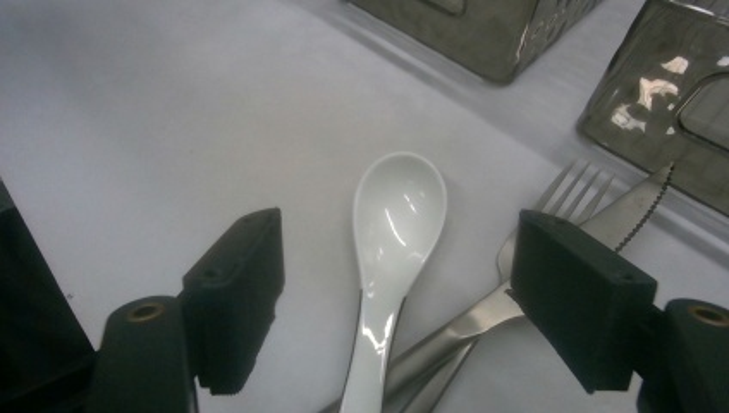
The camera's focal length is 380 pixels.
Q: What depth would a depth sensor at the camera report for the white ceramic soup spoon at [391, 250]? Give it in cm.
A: 17.9 centimetres
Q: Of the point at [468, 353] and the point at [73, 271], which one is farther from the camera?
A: The point at [73, 271]
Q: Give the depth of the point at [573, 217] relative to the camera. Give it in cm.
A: 17.9 centimetres
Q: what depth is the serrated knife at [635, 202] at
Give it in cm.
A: 16.4 centimetres
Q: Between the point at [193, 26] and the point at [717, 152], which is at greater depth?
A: The point at [193, 26]
